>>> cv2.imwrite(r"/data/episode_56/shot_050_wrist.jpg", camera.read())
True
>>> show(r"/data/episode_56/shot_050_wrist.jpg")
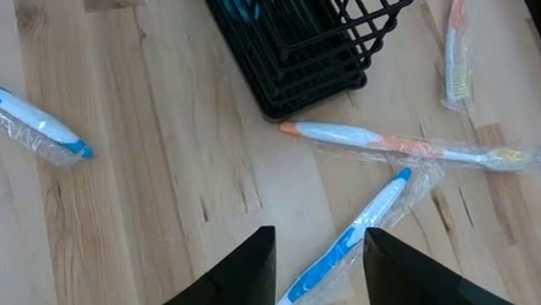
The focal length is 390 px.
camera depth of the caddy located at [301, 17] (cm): 28.4
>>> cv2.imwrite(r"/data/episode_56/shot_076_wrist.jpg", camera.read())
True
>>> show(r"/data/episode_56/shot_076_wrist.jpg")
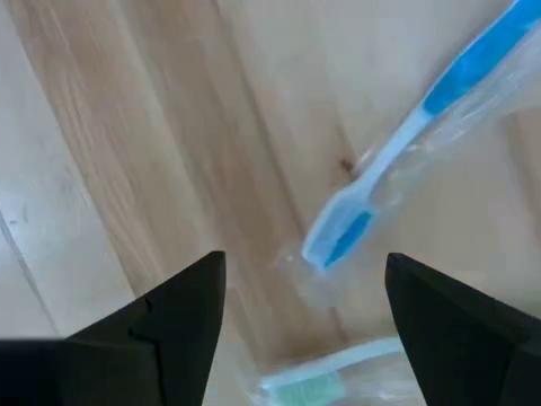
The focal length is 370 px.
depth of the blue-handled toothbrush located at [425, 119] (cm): 12.1
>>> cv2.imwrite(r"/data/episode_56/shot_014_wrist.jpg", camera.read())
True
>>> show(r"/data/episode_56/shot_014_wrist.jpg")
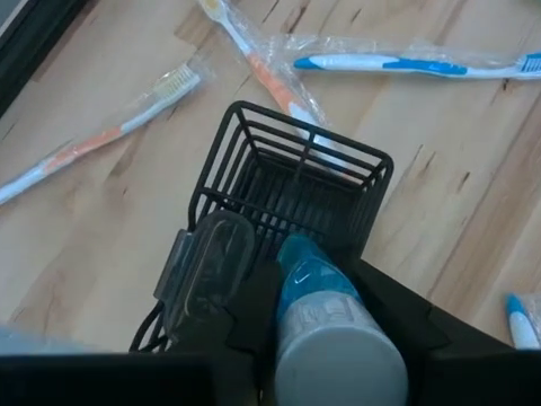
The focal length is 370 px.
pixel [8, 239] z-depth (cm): 26.0
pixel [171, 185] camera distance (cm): 25.7
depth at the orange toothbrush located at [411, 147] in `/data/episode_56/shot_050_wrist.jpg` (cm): 27.7
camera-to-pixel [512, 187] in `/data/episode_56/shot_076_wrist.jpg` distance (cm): 12.5
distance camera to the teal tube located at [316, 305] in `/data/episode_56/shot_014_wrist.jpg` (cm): 7.1
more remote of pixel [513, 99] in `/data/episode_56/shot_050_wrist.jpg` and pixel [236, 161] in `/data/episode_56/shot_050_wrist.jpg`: pixel [513, 99] in `/data/episode_56/shot_050_wrist.jpg`
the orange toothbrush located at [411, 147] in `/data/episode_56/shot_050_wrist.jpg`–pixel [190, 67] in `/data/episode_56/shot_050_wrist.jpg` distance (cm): 16.6
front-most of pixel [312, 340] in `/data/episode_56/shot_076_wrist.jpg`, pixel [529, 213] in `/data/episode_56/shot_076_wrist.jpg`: pixel [529, 213] in `/data/episode_56/shot_076_wrist.jpg`
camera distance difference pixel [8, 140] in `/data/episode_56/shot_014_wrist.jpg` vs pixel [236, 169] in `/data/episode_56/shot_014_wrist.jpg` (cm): 3.7
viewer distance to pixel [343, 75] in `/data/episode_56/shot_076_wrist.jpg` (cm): 12.7
